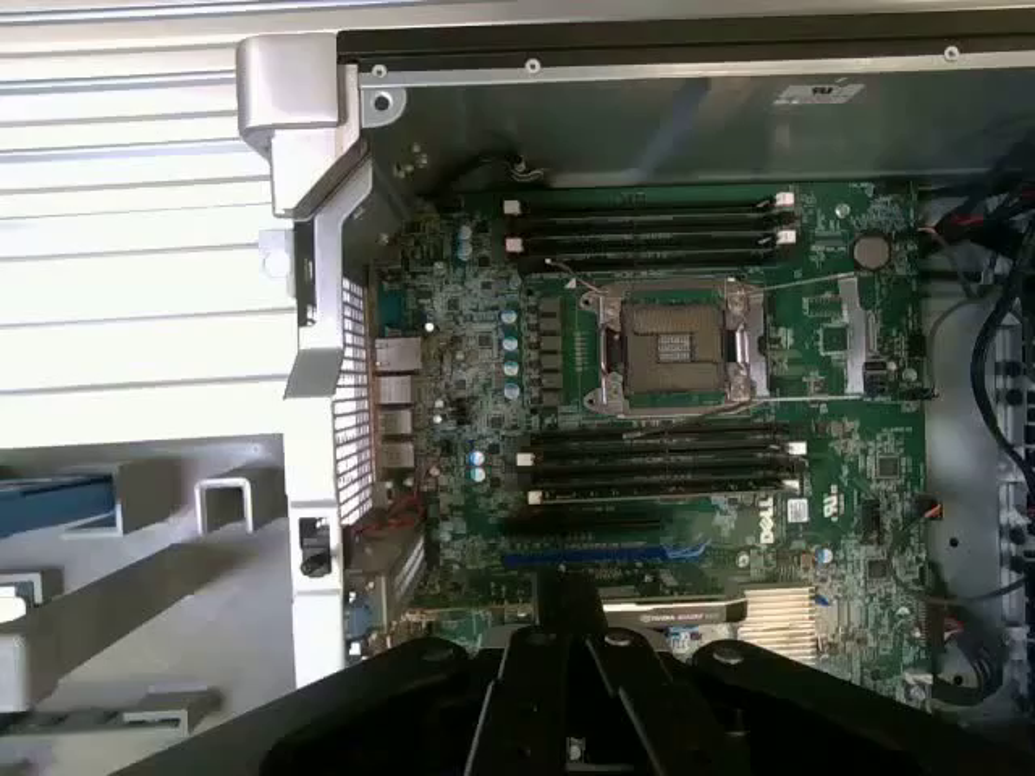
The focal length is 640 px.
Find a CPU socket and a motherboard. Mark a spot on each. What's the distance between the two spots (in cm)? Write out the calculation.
CPU socket: at (676, 340), depth: about 35.7 cm
Motherboard: at (659, 388), depth: about 35.7 cm
Gap in the image plane: about 2.9 cm
Depth gap = 35.7 - 35.7 = 0.0 cm
Straight-line distance = sqrt(gap in the image plane^2 + depth gap^2) = sqrt(2.9^2 + 0.0^2) = 2.9 cm
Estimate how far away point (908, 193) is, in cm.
35.9
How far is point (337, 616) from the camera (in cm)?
20.8
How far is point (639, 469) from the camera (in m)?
0.353
